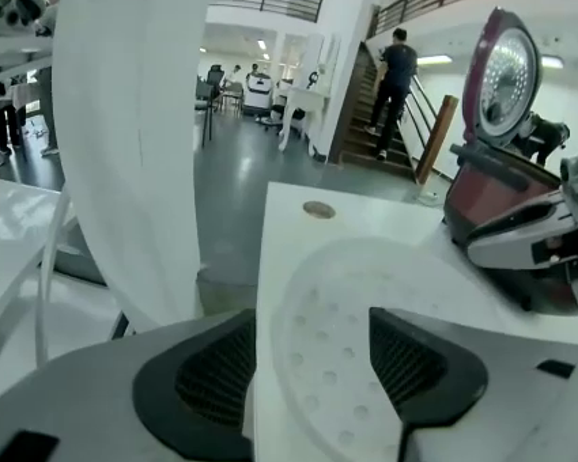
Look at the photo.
1. What's the length of the vector from the perforated tray near (344,343) to the spot at pixel (335,219)?
20.8 cm.
2. How far apart, point to point, are the spot at pixel (434,114) and the spot at pixel (395,258)?
307.2 cm.
3. What's the length of the vector from the spot at pixel (196,53) to the spot at pixel (381,42)?
528.1 cm.
4. Camera-to-spot at pixel (381,42) range?
321.7 cm.
5. distance camera the perforated tray near (344,343)
17.5 cm.
